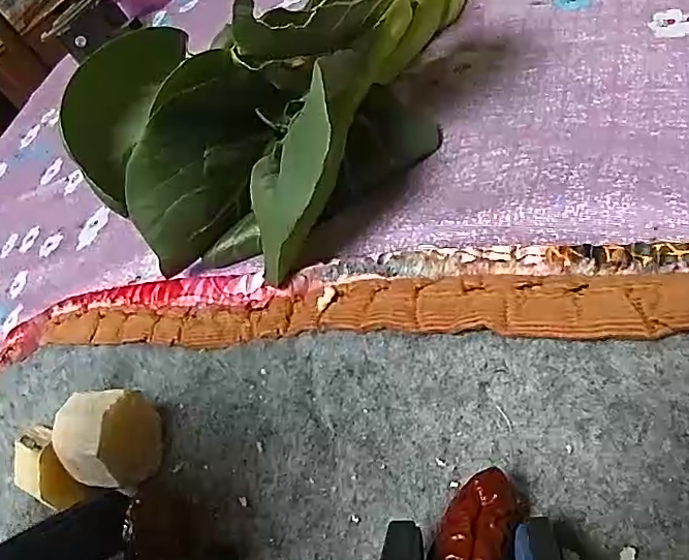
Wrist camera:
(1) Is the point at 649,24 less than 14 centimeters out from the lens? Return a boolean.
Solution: False
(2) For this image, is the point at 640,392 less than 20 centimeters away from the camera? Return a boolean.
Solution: True
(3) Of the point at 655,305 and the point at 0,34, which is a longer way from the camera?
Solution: The point at 0,34.
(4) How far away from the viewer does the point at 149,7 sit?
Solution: 53.6 centimeters.
